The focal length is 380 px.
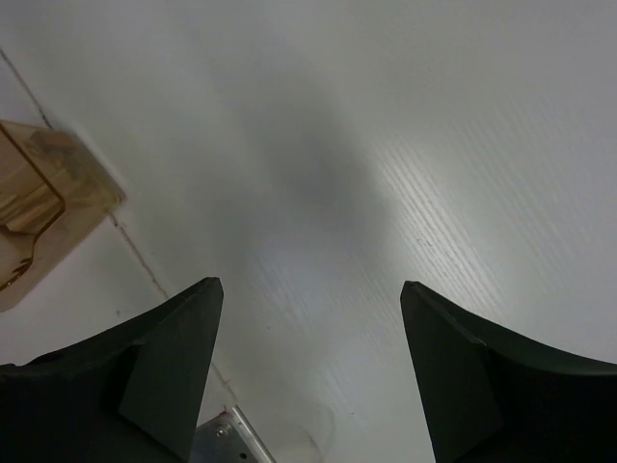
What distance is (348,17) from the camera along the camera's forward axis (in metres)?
0.27

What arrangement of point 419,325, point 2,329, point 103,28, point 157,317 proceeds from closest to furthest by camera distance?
point 157,317, point 419,325, point 103,28, point 2,329

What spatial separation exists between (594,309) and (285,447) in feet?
0.89

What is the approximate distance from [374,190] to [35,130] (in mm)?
247

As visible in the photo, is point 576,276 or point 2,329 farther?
point 2,329

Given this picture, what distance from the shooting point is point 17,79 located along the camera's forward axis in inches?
11.95

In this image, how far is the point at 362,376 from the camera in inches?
12.20

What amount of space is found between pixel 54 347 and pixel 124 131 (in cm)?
20.2

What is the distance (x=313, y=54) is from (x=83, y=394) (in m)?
0.27

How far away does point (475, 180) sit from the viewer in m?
0.28

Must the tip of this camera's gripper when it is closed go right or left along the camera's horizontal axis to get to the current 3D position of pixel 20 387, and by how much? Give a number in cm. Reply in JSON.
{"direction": "left", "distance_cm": 3.6}

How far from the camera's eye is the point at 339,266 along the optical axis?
29.9 cm

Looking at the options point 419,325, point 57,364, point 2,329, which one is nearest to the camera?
point 57,364

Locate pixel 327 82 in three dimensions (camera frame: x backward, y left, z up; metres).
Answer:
(-0.280, -0.009, 0.114)

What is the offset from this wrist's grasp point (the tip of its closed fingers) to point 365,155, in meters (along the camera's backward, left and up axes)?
(-0.136, -0.040, 0.082)

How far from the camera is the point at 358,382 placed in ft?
1.02

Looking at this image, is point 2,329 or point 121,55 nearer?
point 121,55

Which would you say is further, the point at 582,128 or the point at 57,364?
the point at 582,128

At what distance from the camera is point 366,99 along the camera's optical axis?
0.914ft

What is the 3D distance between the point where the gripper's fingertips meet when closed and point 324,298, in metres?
0.16

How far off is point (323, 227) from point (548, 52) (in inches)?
7.84

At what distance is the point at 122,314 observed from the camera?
0.32 m

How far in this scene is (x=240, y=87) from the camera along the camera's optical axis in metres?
0.29

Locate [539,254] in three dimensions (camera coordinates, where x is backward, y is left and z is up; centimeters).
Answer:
(-27.9, -16.6, -1.3)

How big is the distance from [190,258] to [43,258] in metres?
0.11

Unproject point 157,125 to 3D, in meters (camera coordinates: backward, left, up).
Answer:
(-0.300, 0.126, 0.088)

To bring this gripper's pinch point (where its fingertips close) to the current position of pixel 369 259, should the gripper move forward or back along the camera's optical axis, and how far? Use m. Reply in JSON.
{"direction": "forward", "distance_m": 0.146}
